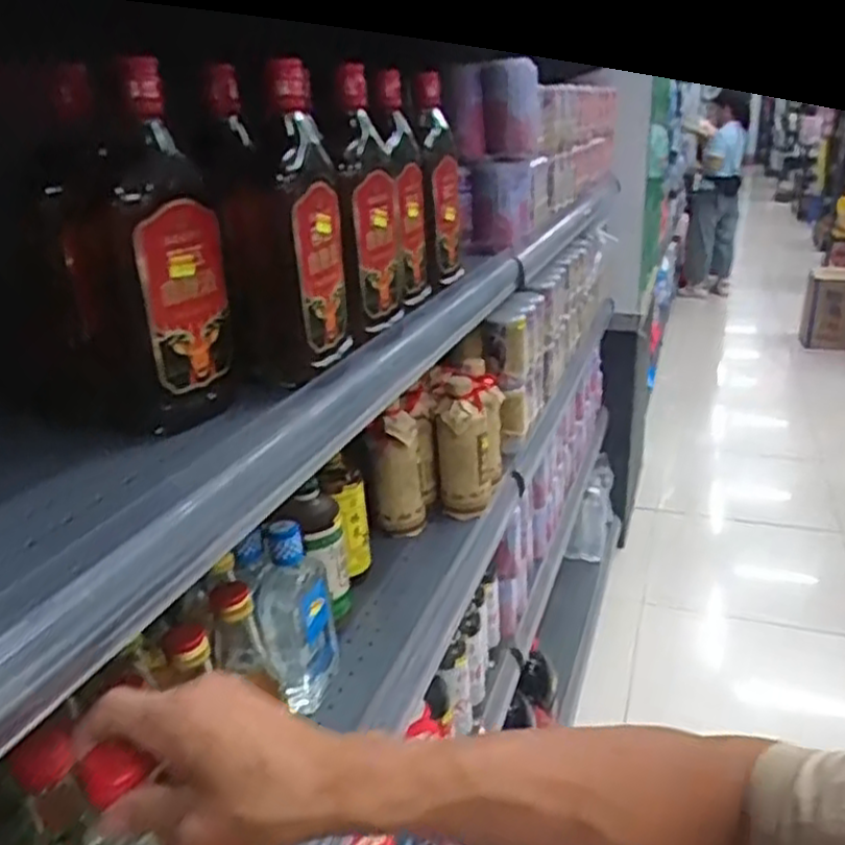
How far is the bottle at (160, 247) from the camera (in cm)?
51.4
